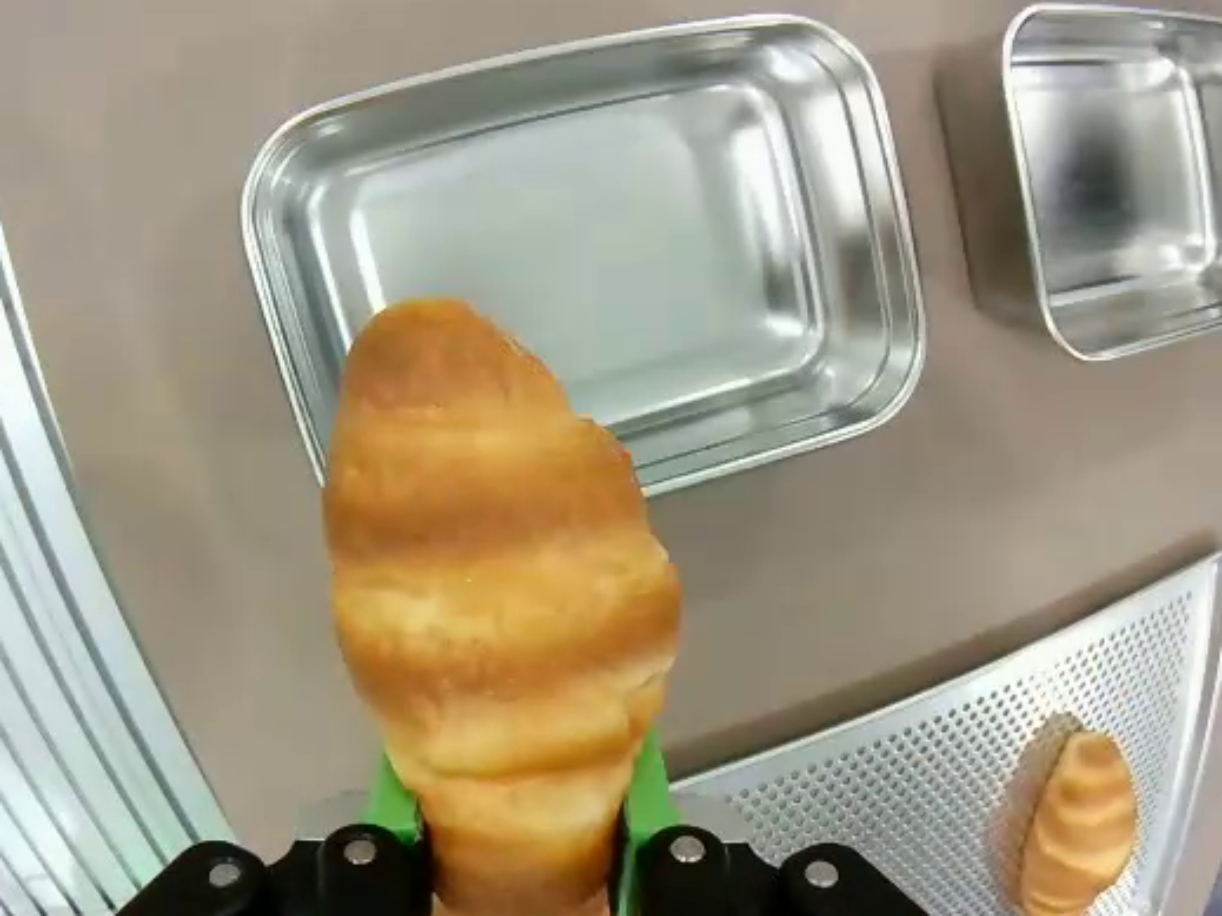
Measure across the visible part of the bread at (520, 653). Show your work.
Actual span: about 4.4 cm
Edge pixels: (353, 680), (679, 629)
Apparent span = sqrt((679 - 353)^2 + (680 - 629)^2) = 330 px
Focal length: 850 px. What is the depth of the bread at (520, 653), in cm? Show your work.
Depth = focal length * actual span / apparent span = 850 * 4.4 / 330 = 11.3 cm
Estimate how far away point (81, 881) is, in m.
0.481
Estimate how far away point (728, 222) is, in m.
0.273
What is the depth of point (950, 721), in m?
0.353
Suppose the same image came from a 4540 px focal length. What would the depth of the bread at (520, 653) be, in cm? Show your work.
Depth = focal length * actual span / apparent span = 4540 * 4.4 / 330 = 60.5 cm
